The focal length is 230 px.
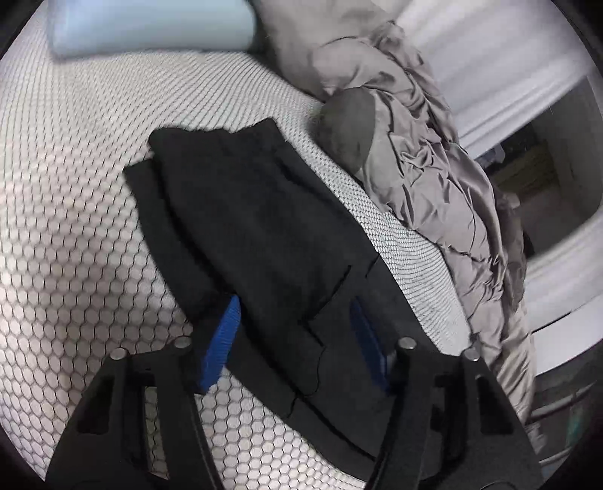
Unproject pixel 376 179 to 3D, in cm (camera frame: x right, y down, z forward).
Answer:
(14.0, -10.7, 37.6)

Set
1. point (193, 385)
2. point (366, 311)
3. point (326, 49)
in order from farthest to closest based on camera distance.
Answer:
point (326, 49), point (366, 311), point (193, 385)

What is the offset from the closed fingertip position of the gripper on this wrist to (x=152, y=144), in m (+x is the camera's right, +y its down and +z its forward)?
(-0.116, -0.115, 0.024)

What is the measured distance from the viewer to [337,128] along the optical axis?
345 millimetres

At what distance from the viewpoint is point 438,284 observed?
44.3cm

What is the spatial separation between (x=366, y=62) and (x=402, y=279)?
44.6cm

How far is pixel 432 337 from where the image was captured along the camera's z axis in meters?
0.32

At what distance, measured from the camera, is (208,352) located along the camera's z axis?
0.07 m

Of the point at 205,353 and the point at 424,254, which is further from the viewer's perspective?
the point at 424,254

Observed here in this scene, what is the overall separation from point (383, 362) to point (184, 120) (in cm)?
24.9

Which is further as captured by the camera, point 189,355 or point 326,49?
point 326,49

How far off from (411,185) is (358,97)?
0.665 feet

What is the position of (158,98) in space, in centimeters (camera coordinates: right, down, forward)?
(-14.3, -15.2, 18.1)

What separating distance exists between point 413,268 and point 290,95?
393mm

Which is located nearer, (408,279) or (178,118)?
(178,118)

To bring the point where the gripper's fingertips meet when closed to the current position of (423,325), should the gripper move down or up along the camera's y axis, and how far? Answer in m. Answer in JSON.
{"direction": "down", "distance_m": 0.099}

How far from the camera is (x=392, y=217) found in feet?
1.37

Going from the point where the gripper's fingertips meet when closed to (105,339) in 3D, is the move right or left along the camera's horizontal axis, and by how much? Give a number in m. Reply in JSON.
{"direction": "left", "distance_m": 0.103}

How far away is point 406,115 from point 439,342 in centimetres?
47.3

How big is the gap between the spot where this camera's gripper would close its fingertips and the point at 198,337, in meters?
0.06

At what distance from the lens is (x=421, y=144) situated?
49.5cm

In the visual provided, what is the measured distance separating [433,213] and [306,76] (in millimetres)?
402

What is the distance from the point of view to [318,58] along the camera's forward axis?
0.35 metres

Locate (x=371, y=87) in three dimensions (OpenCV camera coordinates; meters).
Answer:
(0.173, -0.346, 0.421)

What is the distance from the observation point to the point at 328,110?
36.0cm

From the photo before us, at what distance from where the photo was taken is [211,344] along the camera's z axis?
78 millimetres

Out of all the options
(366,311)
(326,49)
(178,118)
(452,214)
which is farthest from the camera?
(452,214)
